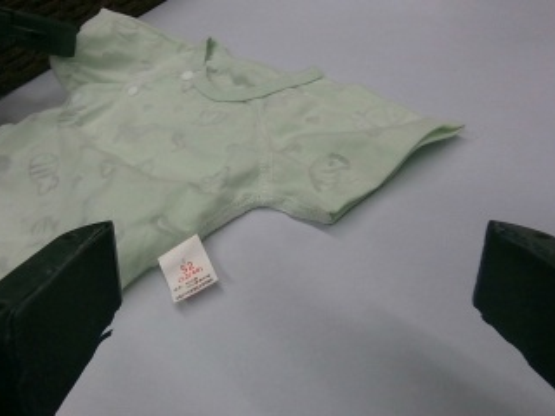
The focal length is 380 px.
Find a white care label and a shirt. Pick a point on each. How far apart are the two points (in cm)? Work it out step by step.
White care label: at (189, 267), depth ≈ 16.3 cm
Shirt: at (155, 148), depth ≈ 22.6 cm
Offset across the image ≈ 7.0 cm
Depth offset = 22.6 − 16.3 = 6.3 cm
Straight-line distance = √(offset across the image² + depth offset²) = √(7.0² + 6.3²) = 9.4 cm
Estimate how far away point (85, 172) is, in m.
0.22
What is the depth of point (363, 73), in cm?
23.8
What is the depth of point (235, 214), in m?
0.18
